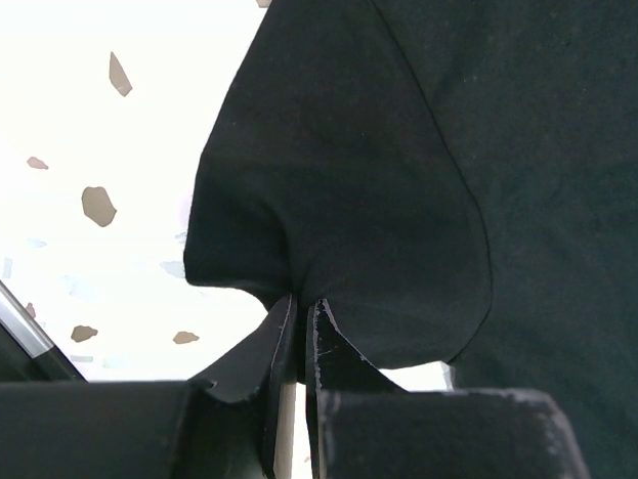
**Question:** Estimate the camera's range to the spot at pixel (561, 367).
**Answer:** Approximately 207 millimetres.

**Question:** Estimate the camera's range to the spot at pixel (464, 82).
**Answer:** Approximately 173 millimetres.

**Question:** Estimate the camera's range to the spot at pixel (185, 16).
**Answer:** Approximately 174 millimetres.

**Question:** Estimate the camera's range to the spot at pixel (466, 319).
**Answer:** Approximately 202 millimetres.

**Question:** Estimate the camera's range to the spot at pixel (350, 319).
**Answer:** Approximately 179 millimetres.

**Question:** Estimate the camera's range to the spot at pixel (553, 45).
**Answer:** Approximately 162 millimetres.

